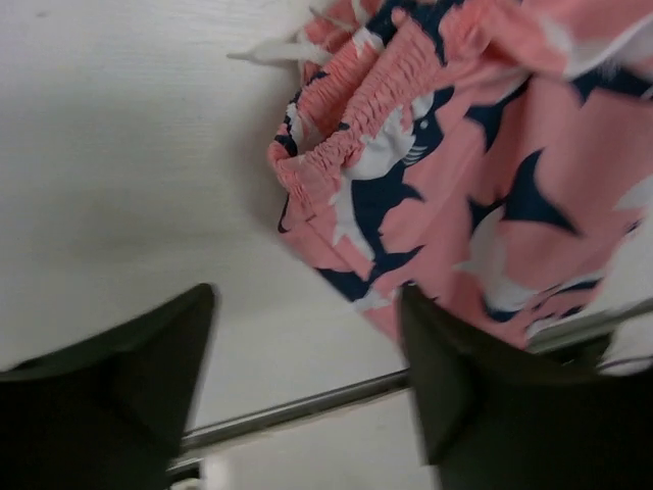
camera-to-pixel (256,399) minus camera-to-white drawstring near (271,48)? Report lengths in cm.
13.5
what's the real distance the white drawstring near (271,48) to pixel (44,100)
Report lengths in cm.
10.8
When you look at this picture and think about how far things are from the camera, which would you say is nearer, pixel (98,470) or the gathered waistband near (347,112)?
pixel (98,470)
Distance from camera to pixel (156,422): does it exceed 18 cm?
No.
Is the separation between pixel (263,123) and the camera under 9 cm?
No.
